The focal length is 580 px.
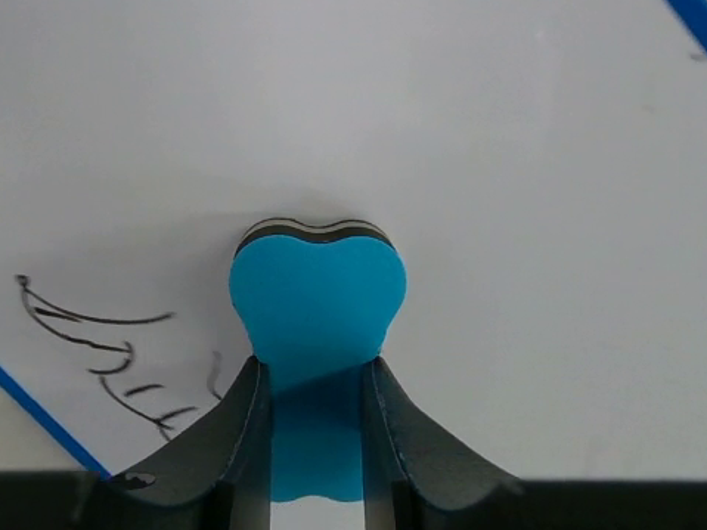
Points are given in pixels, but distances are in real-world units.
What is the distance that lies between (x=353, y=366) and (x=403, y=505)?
6.4cm

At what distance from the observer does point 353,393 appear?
0.132 m

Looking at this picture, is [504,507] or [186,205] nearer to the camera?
[504,507]

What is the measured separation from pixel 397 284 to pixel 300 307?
22 millimetres

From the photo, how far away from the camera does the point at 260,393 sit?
11.4 centimetres

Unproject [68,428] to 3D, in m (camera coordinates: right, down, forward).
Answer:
(-0.093, 0.053, 0.181)

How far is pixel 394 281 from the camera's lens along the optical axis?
128mm

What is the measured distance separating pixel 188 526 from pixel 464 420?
0.136m

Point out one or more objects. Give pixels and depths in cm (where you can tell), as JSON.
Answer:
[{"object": "eraser", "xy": [316, 298], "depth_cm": 12.8}, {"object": "board", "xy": [502, 161]}]

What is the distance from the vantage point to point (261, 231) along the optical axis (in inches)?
5.38

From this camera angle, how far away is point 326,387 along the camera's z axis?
0.131m

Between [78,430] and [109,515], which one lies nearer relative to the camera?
[109,515]

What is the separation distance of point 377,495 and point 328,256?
52mm

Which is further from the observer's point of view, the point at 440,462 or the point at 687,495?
the point at 440,462

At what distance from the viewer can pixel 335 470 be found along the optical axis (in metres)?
0.137

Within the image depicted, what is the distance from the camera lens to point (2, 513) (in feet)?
0.103

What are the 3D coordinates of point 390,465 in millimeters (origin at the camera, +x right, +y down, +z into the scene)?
(5, 29, 82)

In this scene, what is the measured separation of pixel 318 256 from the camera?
0.127m
